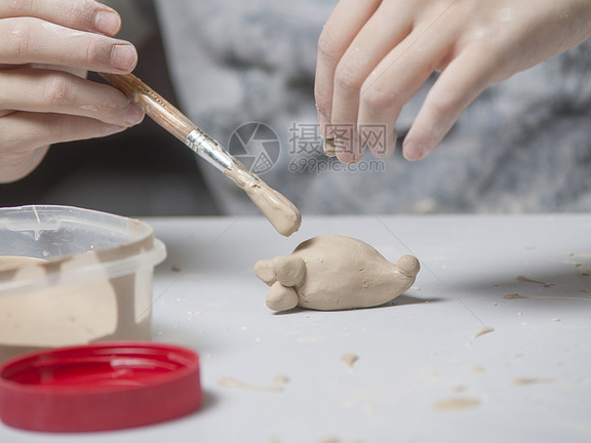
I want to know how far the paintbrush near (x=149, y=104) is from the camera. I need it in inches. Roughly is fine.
~19 in.
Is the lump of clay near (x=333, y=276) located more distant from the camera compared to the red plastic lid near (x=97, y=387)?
Yep.
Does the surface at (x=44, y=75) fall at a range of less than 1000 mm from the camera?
Yep.
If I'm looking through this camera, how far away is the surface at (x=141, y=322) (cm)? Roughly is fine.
~39 cm.
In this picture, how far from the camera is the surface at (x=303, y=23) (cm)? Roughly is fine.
~70 cm.
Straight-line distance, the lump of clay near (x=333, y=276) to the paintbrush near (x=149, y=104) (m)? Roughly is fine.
~0.11 m.
